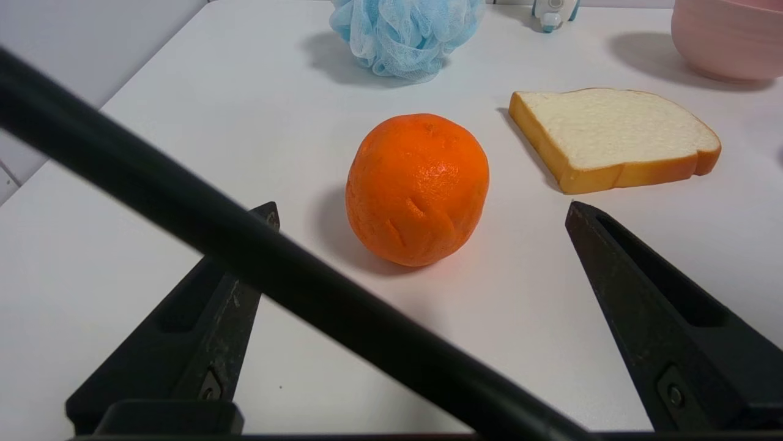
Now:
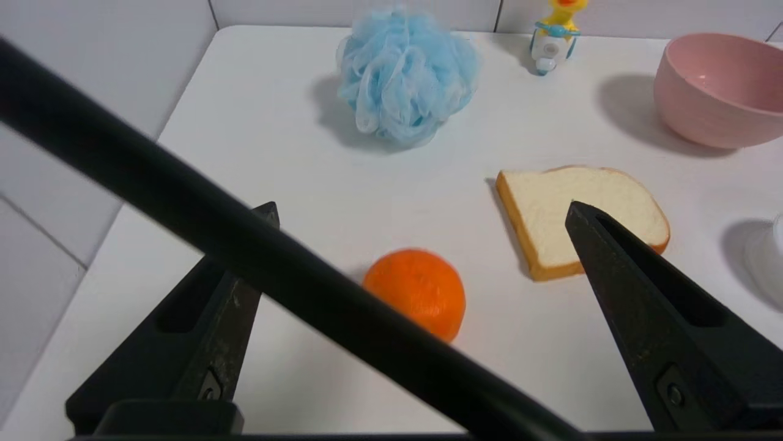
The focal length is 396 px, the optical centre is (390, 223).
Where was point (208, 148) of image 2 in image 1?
[187, 86]
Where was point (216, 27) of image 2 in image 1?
[208, 1]
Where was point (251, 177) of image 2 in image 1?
[232, 108]
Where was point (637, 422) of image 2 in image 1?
hidden
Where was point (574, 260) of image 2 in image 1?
[614, 163]
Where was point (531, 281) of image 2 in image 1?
[561, 193]
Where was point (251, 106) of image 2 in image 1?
[238, 55]
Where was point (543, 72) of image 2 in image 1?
[549, 29]
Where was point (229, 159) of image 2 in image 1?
[209, 95]
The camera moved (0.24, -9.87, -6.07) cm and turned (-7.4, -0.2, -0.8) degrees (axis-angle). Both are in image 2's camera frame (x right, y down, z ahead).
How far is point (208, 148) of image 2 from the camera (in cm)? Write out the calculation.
In image 1: (187, 86)
Lens distortion: small
Corrected for the turn = (187, 86) rotated by (7.4, 0.2, 0.8) degrees = (180, 23)
Shift in y = 23 - 148 = -125 px
Pixels from centre = 23 - 223 = -200 px
Depth = (focal length · move down - pixels from centre · move ahead) / shift = (396 · (-9.87) - (-200) · (-6.07)) / (-125) = (-3908.52 - 1214) / (-125) = -5122.52 / (-125) = 41.0 cm
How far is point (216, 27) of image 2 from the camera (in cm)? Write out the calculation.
In image 1: (208, 1)
Lens distortion: small
Corrected for the turn = (208, 1) rotated by (7.4, 0.2, 0.8) degrees = (198, -74)
Shift in y = -74 - 27 = -101 px
Pixels from centre = -74 - 223 = -297 px
Depth = (focal length · move down - pixels from centre · move ahead) / shift = (396 · (-9.87) - (-297) · (-6.07)) / (-101) = (-3908.52 - 1802.79) / (-101) = -5711.31 / (-101) = 56.5 cm
